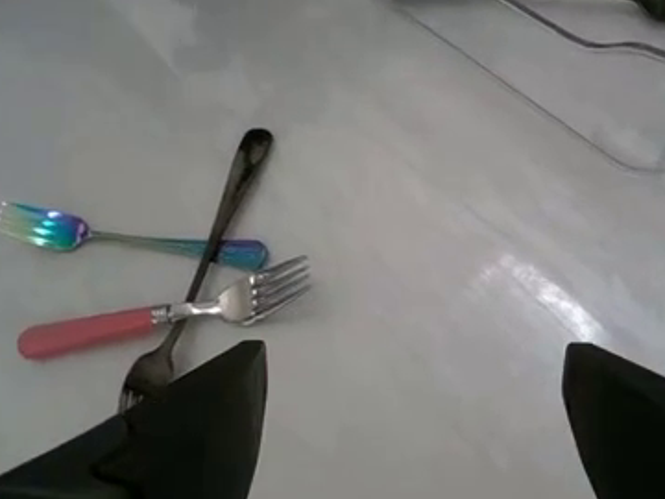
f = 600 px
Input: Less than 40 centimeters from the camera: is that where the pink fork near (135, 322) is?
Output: Yes
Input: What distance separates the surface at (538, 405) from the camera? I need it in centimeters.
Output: Roughly 27.2 centimeters
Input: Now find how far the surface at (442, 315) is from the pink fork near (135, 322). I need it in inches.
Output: Roughly 6.8 inches
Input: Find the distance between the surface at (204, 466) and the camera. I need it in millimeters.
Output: Roughly 76 millimeters
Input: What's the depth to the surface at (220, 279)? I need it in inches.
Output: Roughly 13.7 inches
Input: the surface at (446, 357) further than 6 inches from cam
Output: Yes
